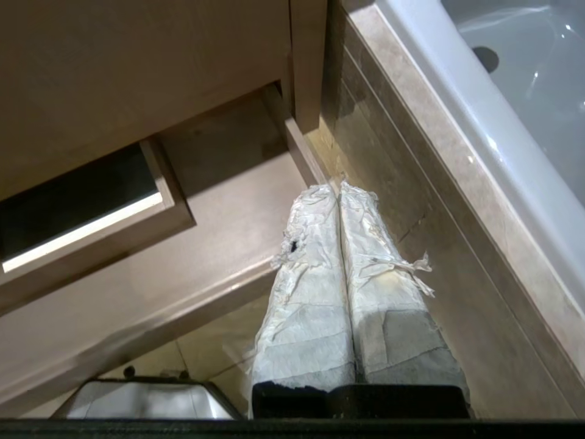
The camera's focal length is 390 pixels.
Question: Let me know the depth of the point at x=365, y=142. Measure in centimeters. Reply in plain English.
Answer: The camera's distance to the point at x=365, y=142 comes out to 73.6 cm.

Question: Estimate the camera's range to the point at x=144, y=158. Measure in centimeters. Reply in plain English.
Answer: The scene depth at the point at x=144, y=158 is 88.4 cm.

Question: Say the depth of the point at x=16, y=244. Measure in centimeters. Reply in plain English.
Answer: From where the picture was taken, the point at x=16, y=244 is about 84.3 cm away.

